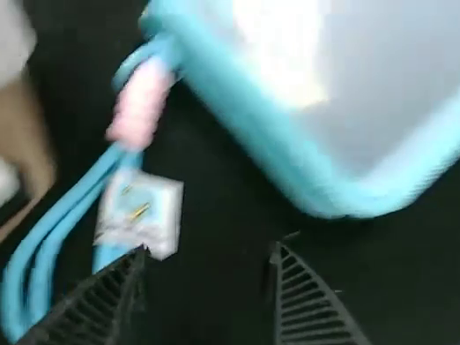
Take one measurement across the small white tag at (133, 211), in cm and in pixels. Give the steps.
Physical size ~ 3.3 cm
Edge pixels: (100, 203), (179, 223)
Size in the image = sqrt((179 - 100)**2 + (223 - 203)**2) = 81 px
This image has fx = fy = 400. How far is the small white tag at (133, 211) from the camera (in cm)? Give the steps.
Depth = focal length * physical size / size in the image = 400 * 3.3 / 81 = 16.3 cm
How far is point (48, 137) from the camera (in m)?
0.166
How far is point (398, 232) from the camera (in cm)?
17.4
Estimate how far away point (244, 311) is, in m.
0.162
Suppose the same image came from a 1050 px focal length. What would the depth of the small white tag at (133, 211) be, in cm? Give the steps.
Depth = focal length * physical size / size in the image = 1050 * 3.3 / 81 = 42.8 cm
